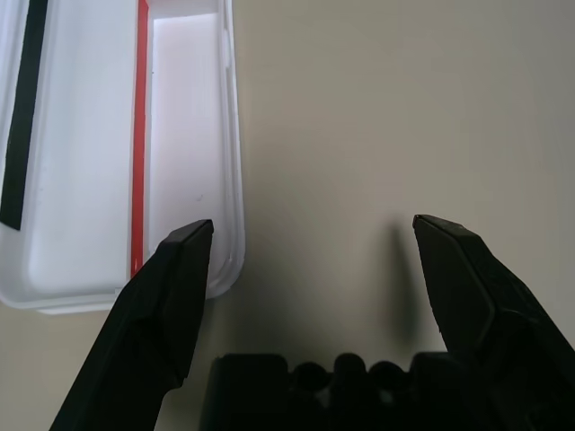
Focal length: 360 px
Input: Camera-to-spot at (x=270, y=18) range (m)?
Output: 0.16
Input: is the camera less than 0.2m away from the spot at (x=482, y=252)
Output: Yes
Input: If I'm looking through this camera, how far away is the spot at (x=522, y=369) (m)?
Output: 0.07
